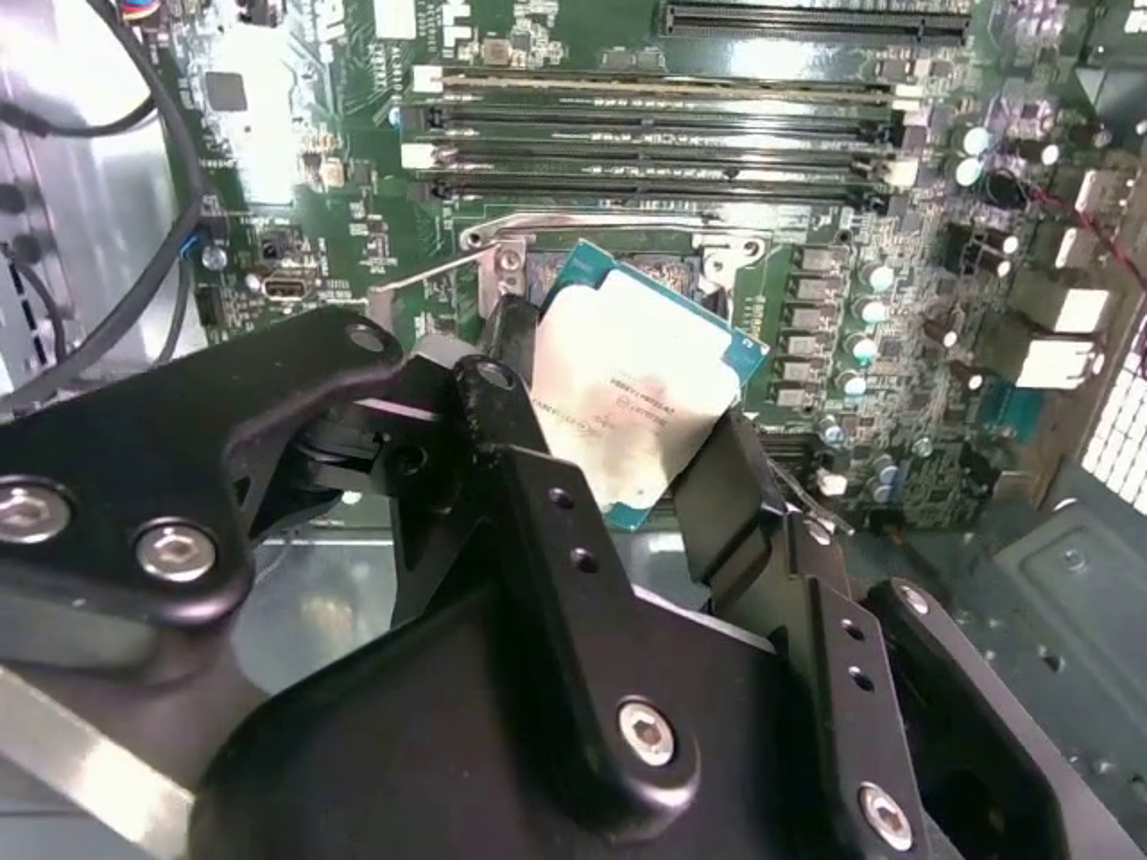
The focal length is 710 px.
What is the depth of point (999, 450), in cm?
27.6
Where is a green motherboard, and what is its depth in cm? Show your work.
Location: (814, 165)
Opposite edges: (196, 263), (1103, 263)
Apparent size = 1103 − 196 = 907 px
Actual size ≈ 30.5 cm
Distance = focal length × actual size ÷ apparent size = 710 × 30.5 ÷ 907 = 23.9 cm
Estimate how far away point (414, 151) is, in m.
0.209
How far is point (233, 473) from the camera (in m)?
0.078
